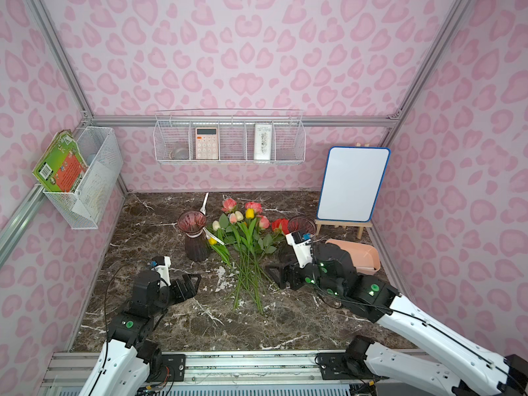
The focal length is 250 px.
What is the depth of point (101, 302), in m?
0.884
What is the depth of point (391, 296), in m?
0.491
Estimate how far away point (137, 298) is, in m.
0.587
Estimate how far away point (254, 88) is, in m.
0.902
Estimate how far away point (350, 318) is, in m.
0.843
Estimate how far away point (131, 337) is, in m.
0.536
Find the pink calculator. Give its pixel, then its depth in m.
(206, 138), 0.958 m
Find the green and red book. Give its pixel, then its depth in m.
(63, 166), 0.738 m
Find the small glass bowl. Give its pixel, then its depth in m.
(182, 153), 0.969 m
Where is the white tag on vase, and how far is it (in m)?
(214, 237), 0.949 m
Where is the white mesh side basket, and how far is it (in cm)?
(83, 206), 73.2 cm
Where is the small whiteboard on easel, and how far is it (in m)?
(349, 195), 0.956 m
